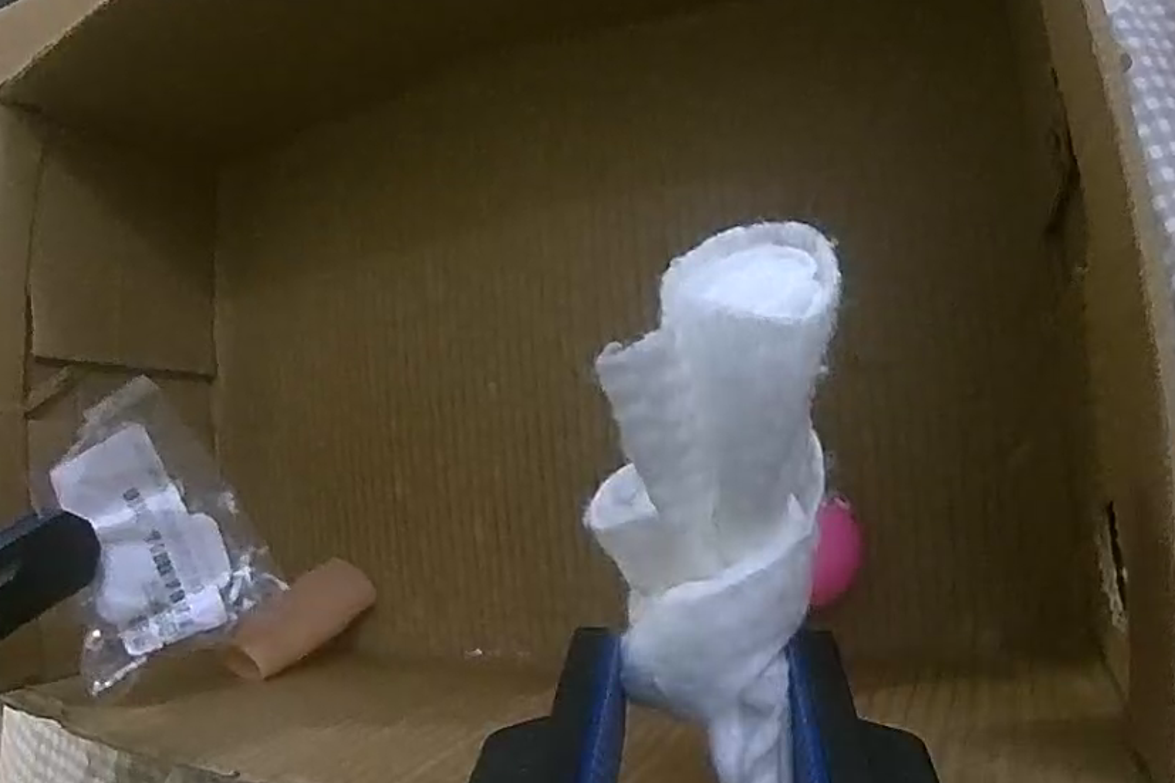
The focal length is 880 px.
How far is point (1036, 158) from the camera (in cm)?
18.7
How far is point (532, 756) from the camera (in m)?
0.09
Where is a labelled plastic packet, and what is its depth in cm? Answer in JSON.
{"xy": [185, 560], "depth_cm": 19.0}
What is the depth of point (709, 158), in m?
0.22
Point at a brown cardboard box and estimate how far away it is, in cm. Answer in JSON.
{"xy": [358, 157], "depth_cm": 26.0}
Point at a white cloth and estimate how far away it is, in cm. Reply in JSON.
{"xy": [713, 503], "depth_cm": 10.4}
